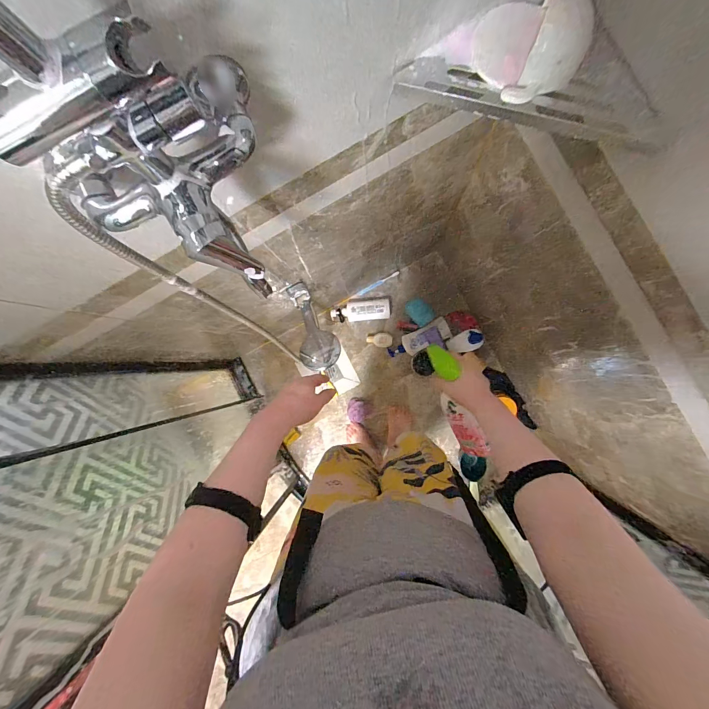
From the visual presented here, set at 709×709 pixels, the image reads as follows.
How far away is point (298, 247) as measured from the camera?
2.372ft

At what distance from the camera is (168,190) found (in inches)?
11.61

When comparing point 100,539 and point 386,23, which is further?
point 100,539

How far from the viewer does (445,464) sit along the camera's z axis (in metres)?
0.72

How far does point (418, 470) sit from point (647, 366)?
0.45 meters

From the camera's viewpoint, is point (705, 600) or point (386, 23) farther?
point (705, 600)

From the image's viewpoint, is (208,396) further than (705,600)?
Yes

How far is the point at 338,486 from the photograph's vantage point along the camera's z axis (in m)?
0.72

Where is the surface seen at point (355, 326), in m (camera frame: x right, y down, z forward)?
(0.004, -0.120, 1.423)

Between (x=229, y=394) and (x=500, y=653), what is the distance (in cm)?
126.9

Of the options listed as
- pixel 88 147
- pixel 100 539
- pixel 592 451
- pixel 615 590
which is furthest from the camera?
pixel 592 451

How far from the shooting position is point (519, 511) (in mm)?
419

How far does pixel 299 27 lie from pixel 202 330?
2.611ft

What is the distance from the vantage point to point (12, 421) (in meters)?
0.56

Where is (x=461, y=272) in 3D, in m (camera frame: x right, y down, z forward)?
(0.426, -0.329, 1.342)

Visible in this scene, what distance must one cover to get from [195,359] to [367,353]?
657 mm

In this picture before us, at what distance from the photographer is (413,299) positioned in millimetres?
1369

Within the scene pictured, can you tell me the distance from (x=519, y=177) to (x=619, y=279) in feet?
0.89

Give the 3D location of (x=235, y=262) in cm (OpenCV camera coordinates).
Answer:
(-12.4, -9.7, 35.1)

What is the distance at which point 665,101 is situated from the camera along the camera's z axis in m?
0.36

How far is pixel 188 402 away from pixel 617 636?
109.4 cm

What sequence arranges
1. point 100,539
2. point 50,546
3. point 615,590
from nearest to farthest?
1. point 615,590
2. point 50,546
3. point 100,539

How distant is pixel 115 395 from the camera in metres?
0.78
